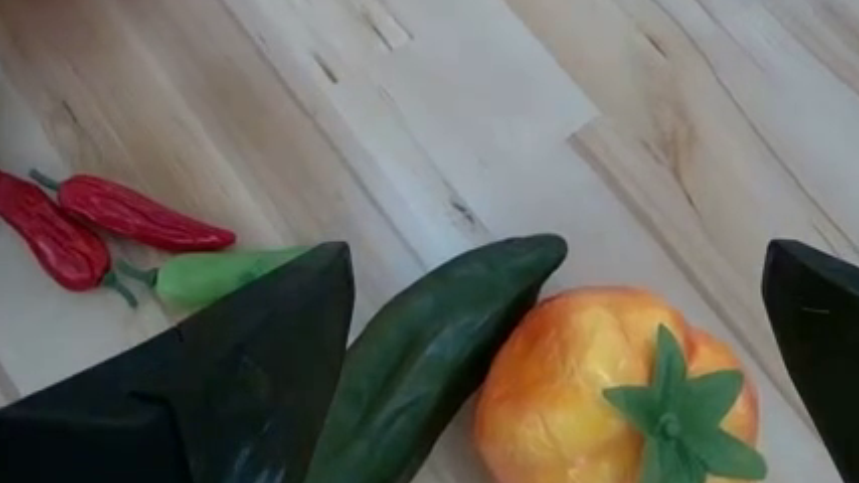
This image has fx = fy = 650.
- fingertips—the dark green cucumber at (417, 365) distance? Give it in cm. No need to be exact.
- 10cm from the fingertips.
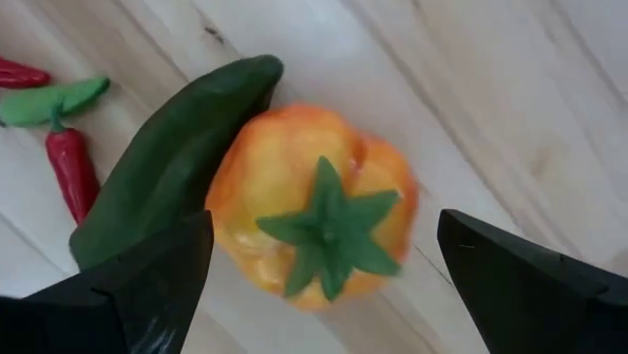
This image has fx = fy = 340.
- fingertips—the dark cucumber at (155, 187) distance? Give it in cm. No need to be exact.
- 8cm from the fingertips.
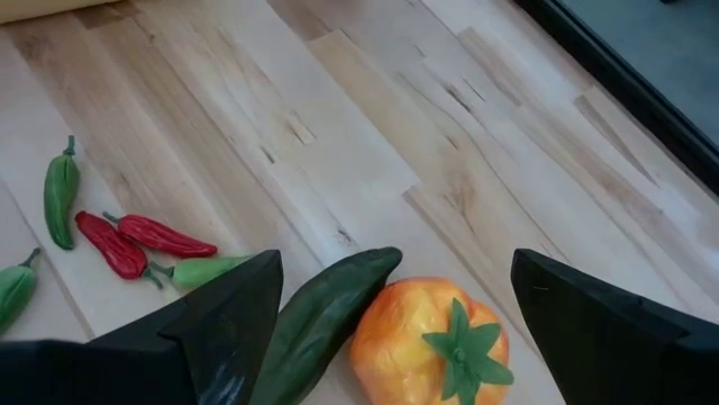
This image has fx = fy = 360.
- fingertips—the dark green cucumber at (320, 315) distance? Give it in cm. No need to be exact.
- 10cm from the fingertips.
